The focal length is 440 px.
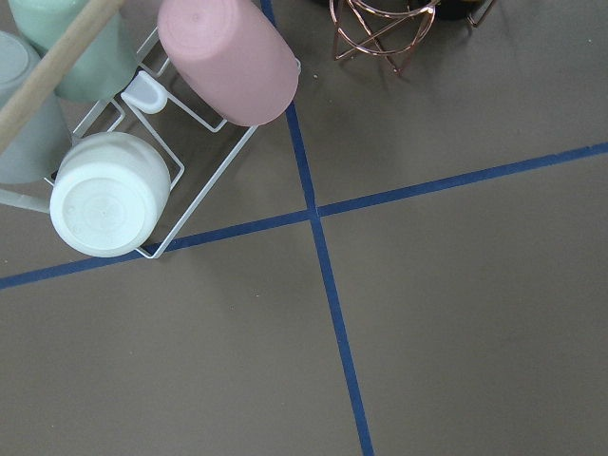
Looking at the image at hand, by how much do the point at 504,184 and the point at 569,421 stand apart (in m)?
0.224

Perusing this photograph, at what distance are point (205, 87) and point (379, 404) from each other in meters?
0.306

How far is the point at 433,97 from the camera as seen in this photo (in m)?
0.418

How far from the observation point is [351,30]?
0.423 meters

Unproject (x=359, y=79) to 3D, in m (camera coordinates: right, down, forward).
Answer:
(0.052, -0.143, 0.419)

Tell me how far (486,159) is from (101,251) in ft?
1.109

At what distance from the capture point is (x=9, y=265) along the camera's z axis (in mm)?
411

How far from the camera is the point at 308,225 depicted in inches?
16.21

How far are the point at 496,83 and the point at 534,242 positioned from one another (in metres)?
0.154

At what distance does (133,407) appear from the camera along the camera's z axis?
1.322 feet

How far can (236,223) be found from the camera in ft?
1.353

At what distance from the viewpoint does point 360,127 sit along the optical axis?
1.366 ft

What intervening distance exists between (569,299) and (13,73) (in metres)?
0.472

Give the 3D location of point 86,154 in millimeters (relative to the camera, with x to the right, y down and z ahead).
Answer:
(-132, -46, 268)

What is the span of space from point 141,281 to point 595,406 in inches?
17.01

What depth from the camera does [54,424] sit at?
40.3 centimetres

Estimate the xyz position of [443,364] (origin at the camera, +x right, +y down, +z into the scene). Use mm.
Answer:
(127, 122, 404)

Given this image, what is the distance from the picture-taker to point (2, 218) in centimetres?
41.4
